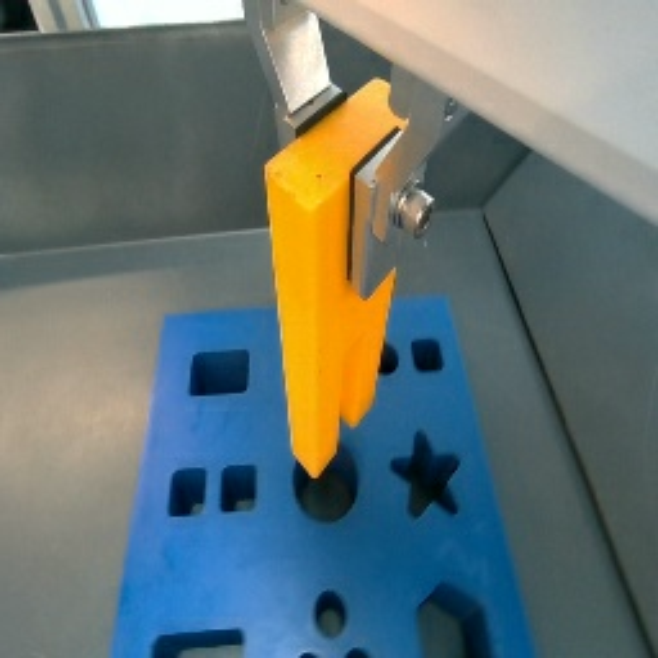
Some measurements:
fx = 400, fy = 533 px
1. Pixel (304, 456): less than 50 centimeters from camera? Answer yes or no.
yes
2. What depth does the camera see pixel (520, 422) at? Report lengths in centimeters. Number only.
33.0
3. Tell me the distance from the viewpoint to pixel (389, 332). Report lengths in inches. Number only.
12.2
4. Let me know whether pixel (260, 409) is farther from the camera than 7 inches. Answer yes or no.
yes
